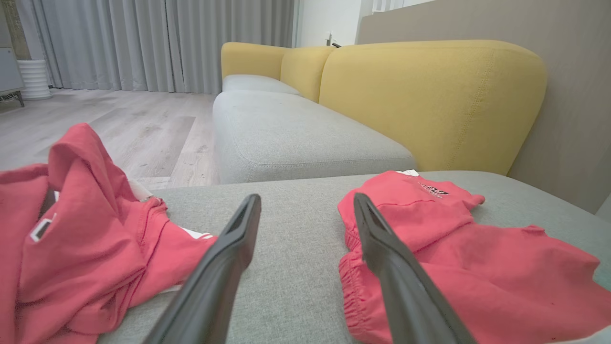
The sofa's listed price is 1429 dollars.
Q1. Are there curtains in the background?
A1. Yes, grey curtains hang in the background.

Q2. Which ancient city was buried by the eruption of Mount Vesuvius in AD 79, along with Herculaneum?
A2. Pompeii.

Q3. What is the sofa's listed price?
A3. 1429 dollars.

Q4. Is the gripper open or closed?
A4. It is open.

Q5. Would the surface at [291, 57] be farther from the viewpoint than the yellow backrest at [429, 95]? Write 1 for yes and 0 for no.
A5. 1

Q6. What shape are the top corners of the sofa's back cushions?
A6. Rounded.

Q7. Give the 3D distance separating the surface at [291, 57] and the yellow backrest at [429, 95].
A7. 68.9 in

